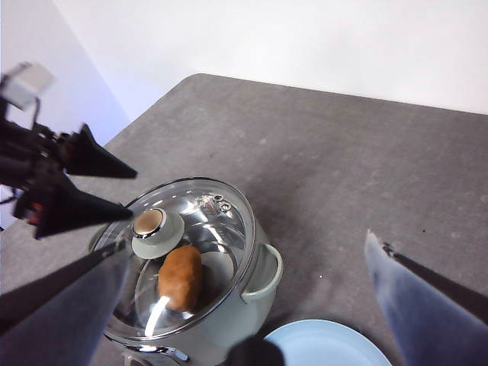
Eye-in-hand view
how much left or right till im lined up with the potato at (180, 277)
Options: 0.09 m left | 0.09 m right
0.09 m left
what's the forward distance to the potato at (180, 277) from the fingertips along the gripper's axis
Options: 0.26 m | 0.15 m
0.26 m
